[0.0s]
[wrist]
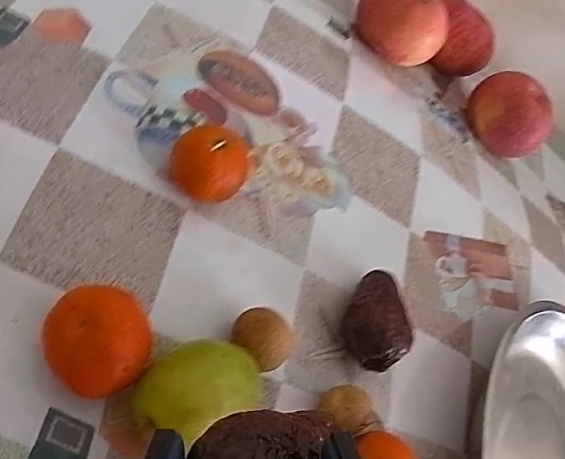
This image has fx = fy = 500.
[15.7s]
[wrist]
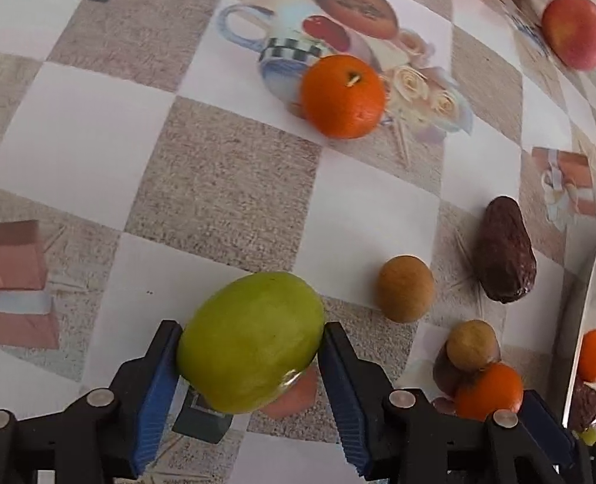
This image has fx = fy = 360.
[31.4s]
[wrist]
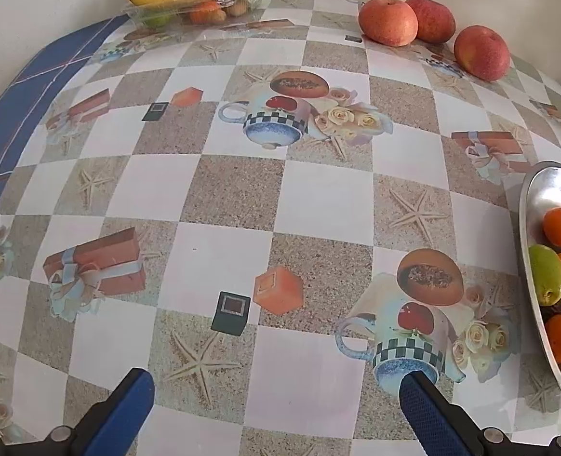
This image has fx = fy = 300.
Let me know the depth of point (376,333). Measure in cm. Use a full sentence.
From where the picture was taken, point (376,333) is about 16.4 cm away.
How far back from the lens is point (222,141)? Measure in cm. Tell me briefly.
Point (222,141) appears at a camera distance of 23.0 cm.
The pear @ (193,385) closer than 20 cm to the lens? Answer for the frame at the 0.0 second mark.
Yes.
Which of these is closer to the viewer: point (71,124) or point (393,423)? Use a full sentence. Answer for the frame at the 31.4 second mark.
Out of point (71,124) and point (393,423), closest to the camera is point (393,423).
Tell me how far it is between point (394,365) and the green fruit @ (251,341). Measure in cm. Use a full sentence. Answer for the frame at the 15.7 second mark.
Taking depth into account, point (394,365) and the green fruit @ (251,341) are 8.4 cm apart.
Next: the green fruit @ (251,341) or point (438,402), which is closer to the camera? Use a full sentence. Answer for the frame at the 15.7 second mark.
The nearer to the camera, of the green fruit @ (251,341) and point (438,402), is the green fruit @ (251,341).
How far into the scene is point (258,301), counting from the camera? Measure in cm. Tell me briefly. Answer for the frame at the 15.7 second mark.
Measured from the camera, point (258,301) is 10.4 cm away.
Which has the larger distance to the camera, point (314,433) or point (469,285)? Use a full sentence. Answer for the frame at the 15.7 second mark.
Depth comparison of point (314,433) and point (469,285): the farther is point (469,285).
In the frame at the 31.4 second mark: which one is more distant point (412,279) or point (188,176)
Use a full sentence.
Comparing how far point (412,279) and point (188,176) are from the camera, the farther is point (188,176).
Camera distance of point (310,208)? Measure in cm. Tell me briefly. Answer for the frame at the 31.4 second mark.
Looking through the camera, point (310,208) is about 20.2 cm away.
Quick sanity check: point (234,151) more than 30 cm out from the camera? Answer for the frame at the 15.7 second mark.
No.
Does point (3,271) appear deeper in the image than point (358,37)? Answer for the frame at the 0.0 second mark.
No.
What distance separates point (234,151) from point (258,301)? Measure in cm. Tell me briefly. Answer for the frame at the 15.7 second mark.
The distance from point (234,151) to point (258,301) is 6.6 cm.
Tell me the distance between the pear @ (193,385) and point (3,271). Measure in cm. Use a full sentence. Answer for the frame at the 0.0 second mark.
The vector from the pear @ (193,385) to point (3,271) has a length of 8.7 cm.
